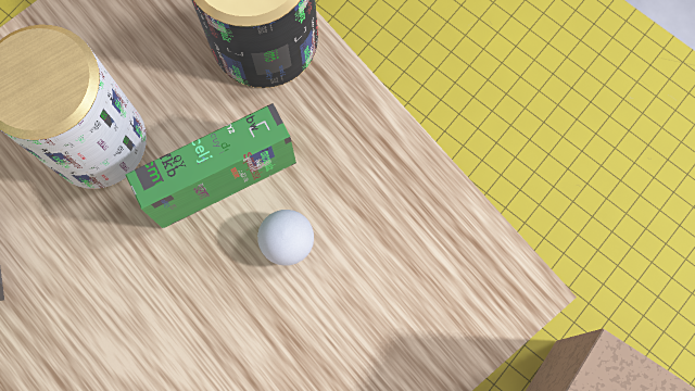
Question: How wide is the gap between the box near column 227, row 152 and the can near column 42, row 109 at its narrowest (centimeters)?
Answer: Approx. 1.9 centimetres

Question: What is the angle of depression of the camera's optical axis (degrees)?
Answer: Approx. 77 deg

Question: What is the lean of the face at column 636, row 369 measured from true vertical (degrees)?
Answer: Approx. 90 deg

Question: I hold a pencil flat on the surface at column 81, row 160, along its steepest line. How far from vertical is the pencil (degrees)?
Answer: Approx. 0 deg

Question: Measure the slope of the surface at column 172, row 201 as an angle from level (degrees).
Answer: Approx. 90 deg

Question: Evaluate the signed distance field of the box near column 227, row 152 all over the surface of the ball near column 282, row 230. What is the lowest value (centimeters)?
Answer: Approx. 2.8 centimetres

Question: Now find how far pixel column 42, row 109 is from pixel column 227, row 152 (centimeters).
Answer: Approx. 10.8 centimetres

